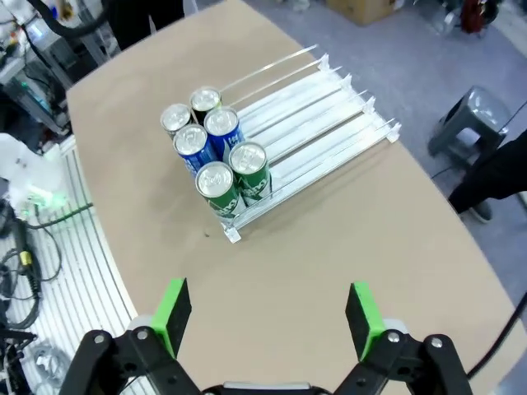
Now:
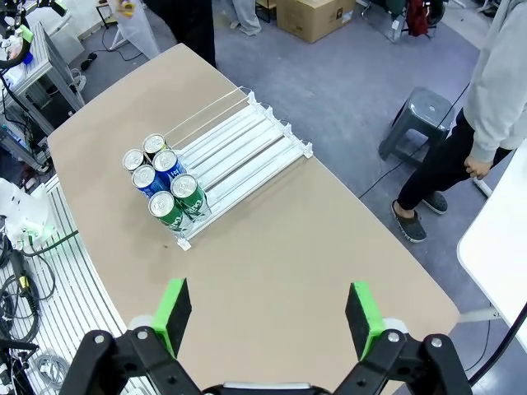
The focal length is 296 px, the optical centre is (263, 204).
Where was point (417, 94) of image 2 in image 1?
[476, 92]
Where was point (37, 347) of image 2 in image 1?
[35, 336]
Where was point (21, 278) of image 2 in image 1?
[23, 253]
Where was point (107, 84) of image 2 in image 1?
hidden
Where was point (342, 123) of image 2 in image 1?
[391, 113]
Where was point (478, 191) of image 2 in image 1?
[522, 204]
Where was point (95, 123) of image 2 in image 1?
[126, 77]
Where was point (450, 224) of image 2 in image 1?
[492, 234]
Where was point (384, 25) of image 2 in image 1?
[436, 17]
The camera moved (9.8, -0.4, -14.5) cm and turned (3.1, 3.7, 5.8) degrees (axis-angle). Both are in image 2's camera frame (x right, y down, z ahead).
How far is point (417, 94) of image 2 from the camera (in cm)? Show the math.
Match in image 1: (476, 92)
Lens distortion: too large to triangulate
Depth by eye ≈ 135.0 cm
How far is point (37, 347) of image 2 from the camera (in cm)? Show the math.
Match in image 1: (35, 336)
Lens distortion: too large to triangulate
Depth by eye ≈ 63.3 cm
